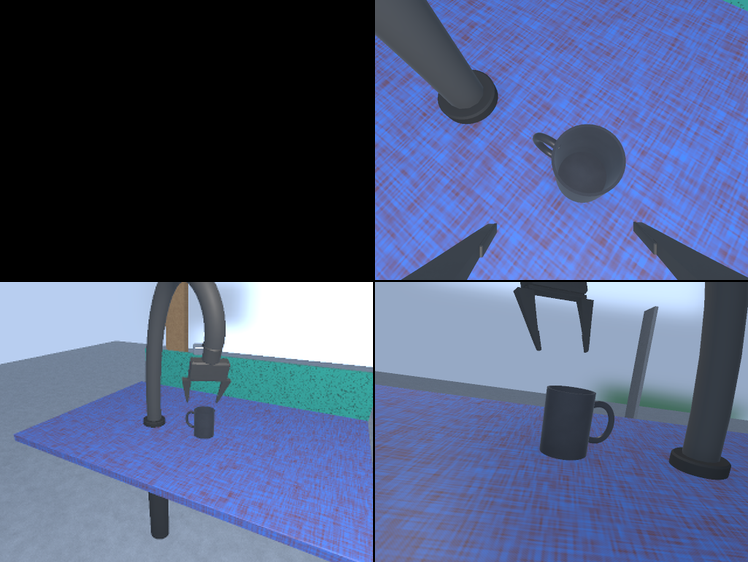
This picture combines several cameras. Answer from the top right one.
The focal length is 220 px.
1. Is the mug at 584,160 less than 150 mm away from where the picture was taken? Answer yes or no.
no
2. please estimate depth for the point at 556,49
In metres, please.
0.387 m
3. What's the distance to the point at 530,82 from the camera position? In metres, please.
0.366 m
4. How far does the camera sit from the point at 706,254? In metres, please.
0.275 m
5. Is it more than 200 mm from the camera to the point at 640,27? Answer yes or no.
yes
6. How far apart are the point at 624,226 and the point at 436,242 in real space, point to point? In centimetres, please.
25.1 cm
